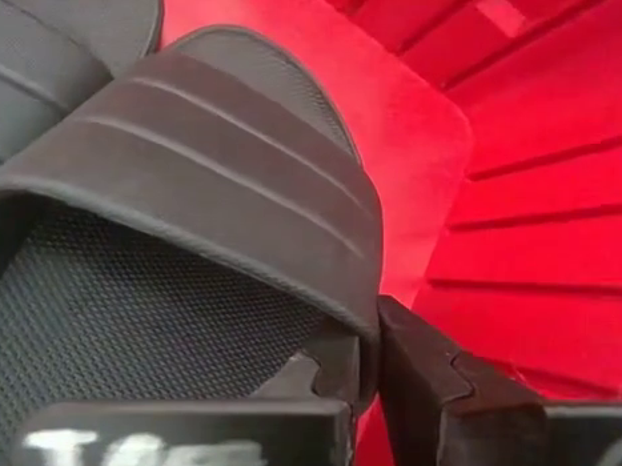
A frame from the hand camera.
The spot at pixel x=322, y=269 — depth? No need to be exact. ~9 centimeters.
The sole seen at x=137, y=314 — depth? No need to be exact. ~11 centimeters.
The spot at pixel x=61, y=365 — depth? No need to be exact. ~10 centimeters.
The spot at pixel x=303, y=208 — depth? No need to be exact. ~10 centimeters.
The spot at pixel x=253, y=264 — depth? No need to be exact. ~8 centimeters.
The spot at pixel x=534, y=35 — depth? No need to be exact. ~18 centimeters.
